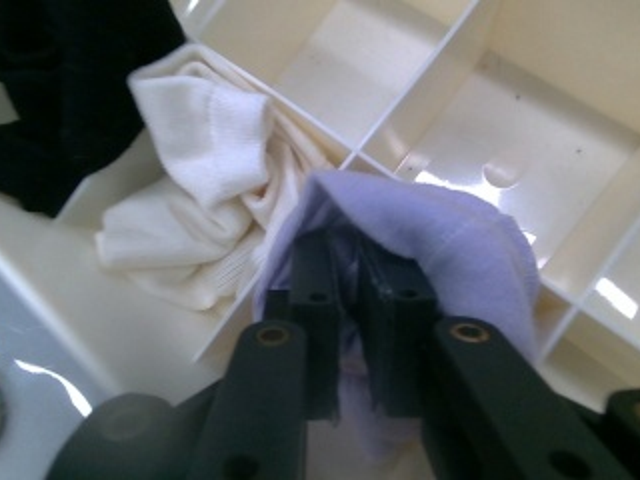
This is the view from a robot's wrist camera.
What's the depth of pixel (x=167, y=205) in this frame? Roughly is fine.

It's 12 cm away.

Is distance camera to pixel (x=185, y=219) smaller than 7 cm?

No.

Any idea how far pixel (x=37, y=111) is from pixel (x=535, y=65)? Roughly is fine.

Straight line: 14 cm.

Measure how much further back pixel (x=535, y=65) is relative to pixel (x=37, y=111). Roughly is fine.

Looks like 3 cm.

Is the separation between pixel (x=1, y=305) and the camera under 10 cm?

No.

